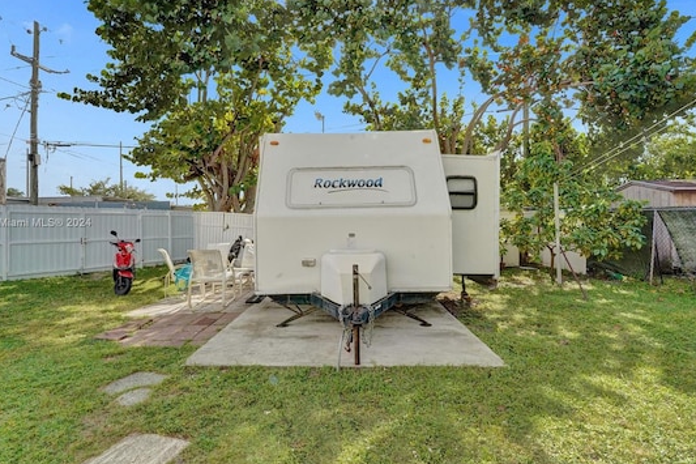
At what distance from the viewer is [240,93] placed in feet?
40.5

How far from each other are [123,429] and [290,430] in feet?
3.83

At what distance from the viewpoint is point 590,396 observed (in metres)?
3.30

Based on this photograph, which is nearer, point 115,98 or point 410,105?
point 115,98

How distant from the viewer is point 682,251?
8.24 metres

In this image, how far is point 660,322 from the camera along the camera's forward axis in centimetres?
569

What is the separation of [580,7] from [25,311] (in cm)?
1382

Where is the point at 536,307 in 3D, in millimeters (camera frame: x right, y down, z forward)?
(3169, 1275, 6625)

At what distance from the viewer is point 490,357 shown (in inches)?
163

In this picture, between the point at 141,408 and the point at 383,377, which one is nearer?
the point at 141,408

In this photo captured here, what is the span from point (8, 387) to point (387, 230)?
3930mm

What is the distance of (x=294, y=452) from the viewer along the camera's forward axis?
249 centimetres

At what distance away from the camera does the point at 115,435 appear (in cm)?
264

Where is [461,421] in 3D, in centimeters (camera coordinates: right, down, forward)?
(82, 138, 287)

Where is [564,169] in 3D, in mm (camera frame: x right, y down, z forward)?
(4621, -1342, 8321)

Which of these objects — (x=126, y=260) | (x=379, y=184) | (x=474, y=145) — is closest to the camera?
(x=379, y=184)

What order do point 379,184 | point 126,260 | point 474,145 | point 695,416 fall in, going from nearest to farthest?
point 695,416
point 379,184
point 126,260
point 474,145

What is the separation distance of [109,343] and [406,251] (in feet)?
12.3

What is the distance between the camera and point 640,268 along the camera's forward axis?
29.8ft

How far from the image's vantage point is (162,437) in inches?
104

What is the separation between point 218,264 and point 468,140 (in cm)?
911

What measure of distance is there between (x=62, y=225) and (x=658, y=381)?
1155 centimetres

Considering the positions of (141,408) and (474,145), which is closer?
(141,408)
